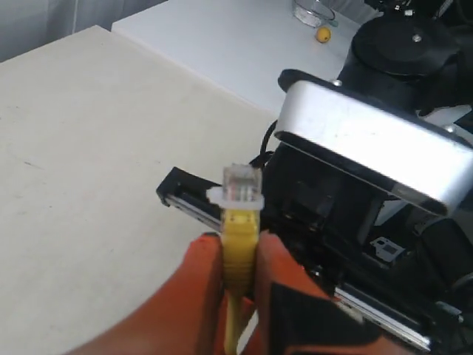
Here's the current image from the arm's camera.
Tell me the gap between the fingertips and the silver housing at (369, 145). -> 94 millimetres.
